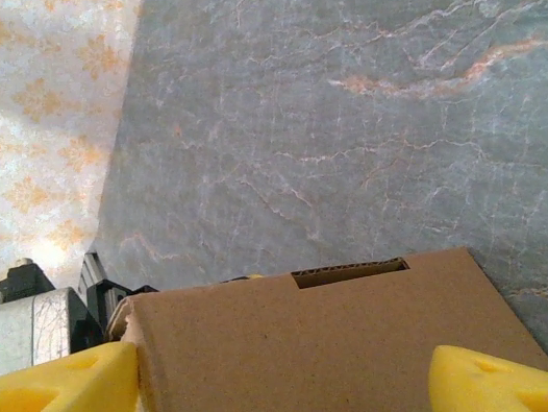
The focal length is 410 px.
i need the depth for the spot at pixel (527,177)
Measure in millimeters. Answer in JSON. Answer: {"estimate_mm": 175}
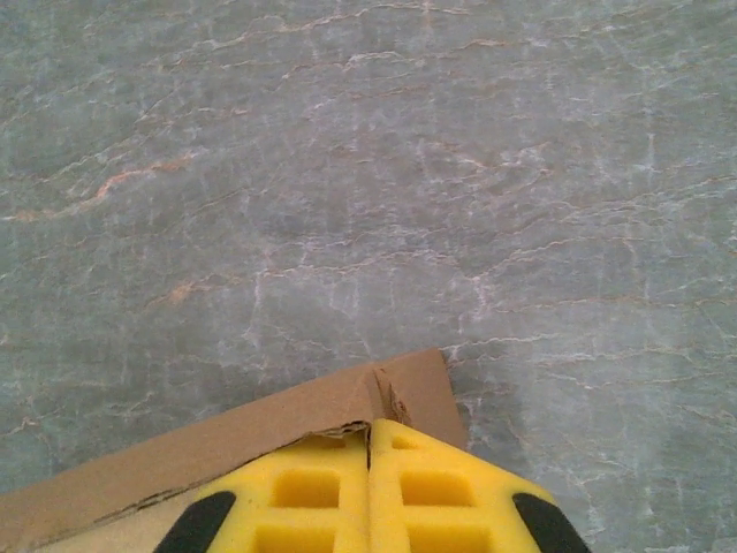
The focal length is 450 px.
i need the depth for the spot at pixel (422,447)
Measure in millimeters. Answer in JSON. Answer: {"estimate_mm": 78}
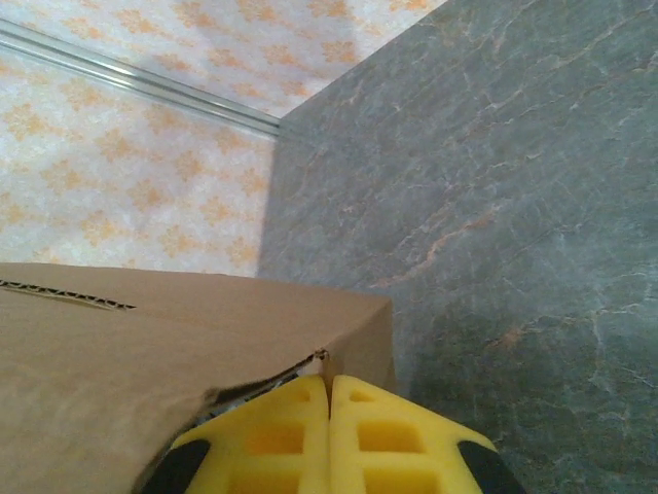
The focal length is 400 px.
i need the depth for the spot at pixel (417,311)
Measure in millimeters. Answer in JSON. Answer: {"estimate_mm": 394}
